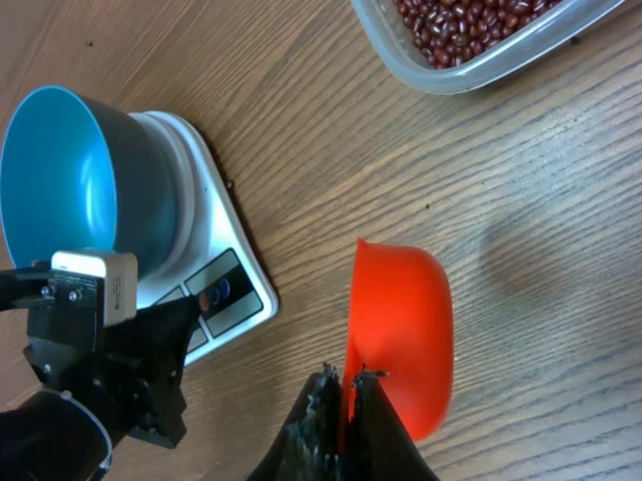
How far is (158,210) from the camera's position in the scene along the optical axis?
0.33 metres

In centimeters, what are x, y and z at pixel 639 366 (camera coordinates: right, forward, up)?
(16.9, 21.6, -6.7)

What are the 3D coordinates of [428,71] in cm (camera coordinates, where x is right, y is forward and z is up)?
(5.0, 19.7, 7.8)

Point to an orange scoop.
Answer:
(397,333)

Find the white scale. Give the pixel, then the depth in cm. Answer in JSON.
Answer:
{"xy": [216, 187], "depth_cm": 35.5}

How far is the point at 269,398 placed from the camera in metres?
0.37

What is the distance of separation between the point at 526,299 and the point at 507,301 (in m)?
0.01

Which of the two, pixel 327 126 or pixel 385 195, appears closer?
pixel 385 195

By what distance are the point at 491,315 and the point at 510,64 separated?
0.15 metres

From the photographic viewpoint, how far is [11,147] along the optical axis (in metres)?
0.37

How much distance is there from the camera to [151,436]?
11.06 inches

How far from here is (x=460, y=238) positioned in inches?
10.48

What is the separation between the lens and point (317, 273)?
329 mm

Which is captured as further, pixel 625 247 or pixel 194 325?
pixel 194 325

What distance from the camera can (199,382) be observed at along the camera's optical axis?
414mm

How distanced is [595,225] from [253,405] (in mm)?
297

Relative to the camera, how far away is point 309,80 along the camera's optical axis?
0.32 m

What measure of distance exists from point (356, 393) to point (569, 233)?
19.8cm
